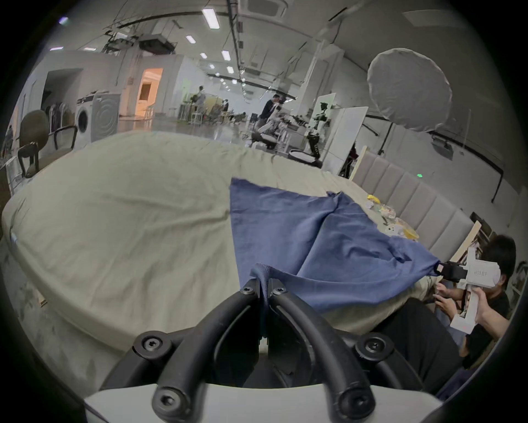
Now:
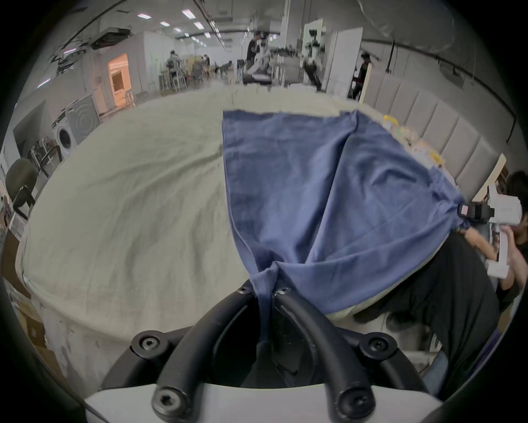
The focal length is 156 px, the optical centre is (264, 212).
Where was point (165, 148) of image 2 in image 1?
[183, 196]
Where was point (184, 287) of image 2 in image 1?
[189, 308]
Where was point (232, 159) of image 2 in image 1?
[236, 223]
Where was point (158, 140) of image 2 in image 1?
[176, 184]
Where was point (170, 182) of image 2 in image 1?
[186, 229]
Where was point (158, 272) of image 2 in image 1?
[170, 293]
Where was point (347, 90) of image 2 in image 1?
[341, 165]
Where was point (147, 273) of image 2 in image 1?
[160, 291]
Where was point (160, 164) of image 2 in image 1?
[178, 209]
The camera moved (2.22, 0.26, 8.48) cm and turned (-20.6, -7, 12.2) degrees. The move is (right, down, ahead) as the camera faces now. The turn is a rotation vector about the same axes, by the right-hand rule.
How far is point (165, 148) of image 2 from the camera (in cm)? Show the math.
Match in image 1: (183, 196)
Lens distortion: too large to triangulate
Depth: about 25.2 cm
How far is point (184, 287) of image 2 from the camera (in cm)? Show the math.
Match in image 1: (189, 308)
Lens distortion: too large to triangulate
Depth: about 12.1 cm
